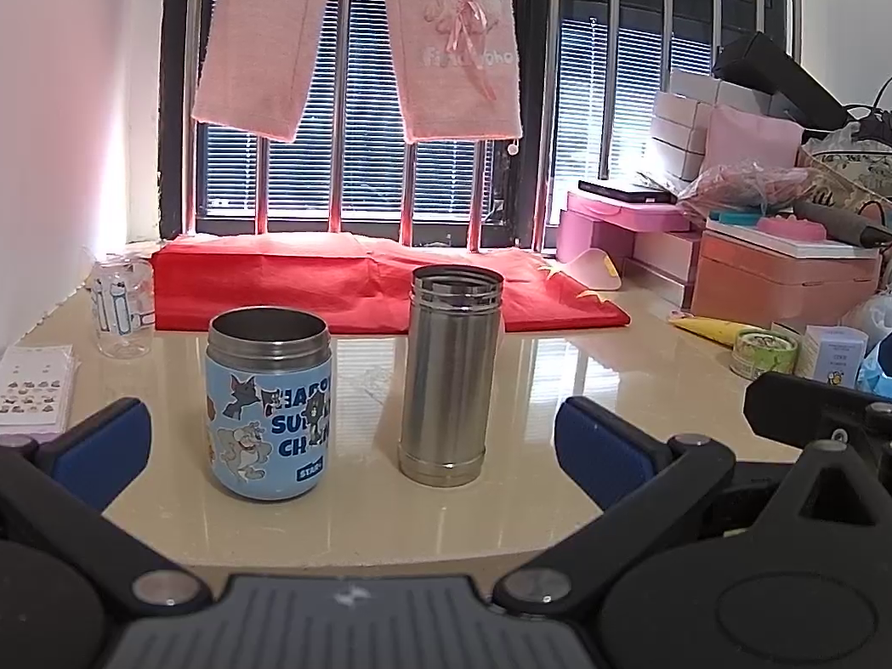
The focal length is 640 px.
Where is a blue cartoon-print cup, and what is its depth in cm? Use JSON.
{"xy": [270, 415], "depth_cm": 36.6}
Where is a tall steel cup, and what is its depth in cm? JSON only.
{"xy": [453, 377], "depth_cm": 40.6}
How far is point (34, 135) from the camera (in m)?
0.671
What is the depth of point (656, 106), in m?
1.097
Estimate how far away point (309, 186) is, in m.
1.146
